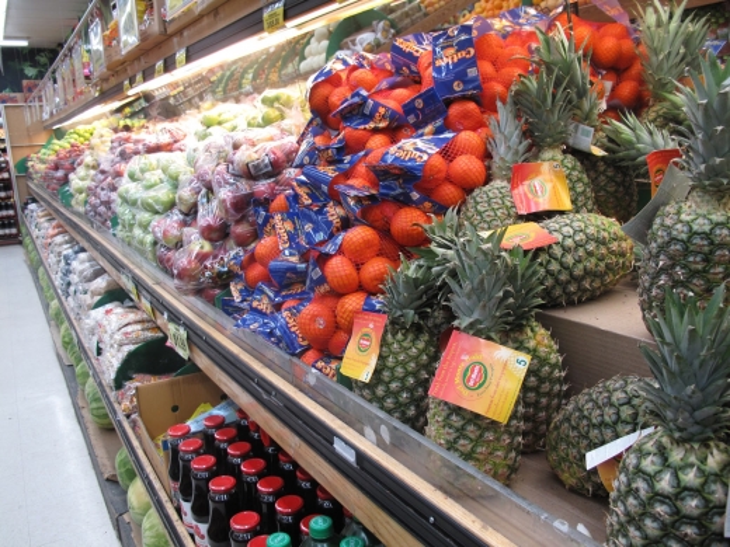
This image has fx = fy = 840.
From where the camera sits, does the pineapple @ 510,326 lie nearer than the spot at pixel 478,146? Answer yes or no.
Yes
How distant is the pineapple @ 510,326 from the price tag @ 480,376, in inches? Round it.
3 inches
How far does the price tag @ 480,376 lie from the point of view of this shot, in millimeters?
905 millimeters
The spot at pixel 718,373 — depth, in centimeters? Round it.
72 centimeters
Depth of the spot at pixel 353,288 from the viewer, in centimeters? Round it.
117 centimeters
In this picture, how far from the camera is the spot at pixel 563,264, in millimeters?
1040 millimeters
